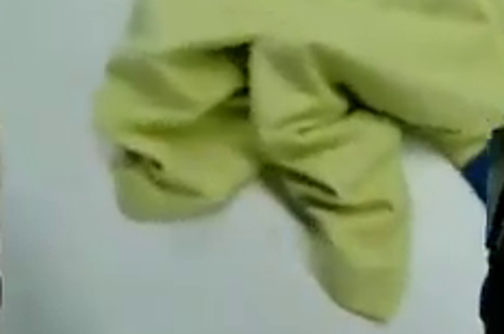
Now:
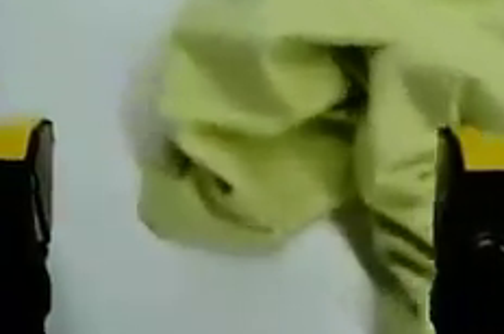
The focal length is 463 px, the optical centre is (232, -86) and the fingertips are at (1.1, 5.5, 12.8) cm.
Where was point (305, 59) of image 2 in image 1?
[199, 63]
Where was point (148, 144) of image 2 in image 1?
[113, 153]
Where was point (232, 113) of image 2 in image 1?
[154, 112]
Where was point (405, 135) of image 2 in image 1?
[280, 99]
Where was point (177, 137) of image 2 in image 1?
[118, 138]
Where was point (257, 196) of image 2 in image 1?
[186, 169]
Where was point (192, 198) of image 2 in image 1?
[144, 182]
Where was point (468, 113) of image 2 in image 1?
[341, 78]
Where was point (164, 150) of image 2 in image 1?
[121, 153]
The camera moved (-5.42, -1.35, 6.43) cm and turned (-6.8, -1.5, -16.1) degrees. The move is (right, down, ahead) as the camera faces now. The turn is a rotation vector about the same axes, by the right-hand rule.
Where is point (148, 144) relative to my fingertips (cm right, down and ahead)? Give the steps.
In image 1: (113, 153)
Lens distortion: too large to triangulate
Estimated depth ≈ 17.8 cm
Right of the camera ≈ -3.6 cm
Down from the camera ≈ 9.8 cm
From the fingertips = (right, down, depth) − fingertips = (-3.6, 9.8, 17.8) − (1.1, 5.5, 12.8) = (-4.7, 4.3, 5.0) cm
Is that point where the fingertips would close? no
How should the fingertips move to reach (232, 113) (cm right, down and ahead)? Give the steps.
In image 1: (154, 112)
Lens distortion: too large to triangulate
Estimated depth ≈ 15.7 cm
Right of the camera ≈ 0.0 cm
Down from the camera ≈ 7.2 cm
From the fingertips = (right, down, depth) − fingertips = (0.0, 7.2, 15.7) − (1.1, 5.5, 12.8) = (-1.1, 1.7, 2.9) cm
Is that point where the fingertips would close? no
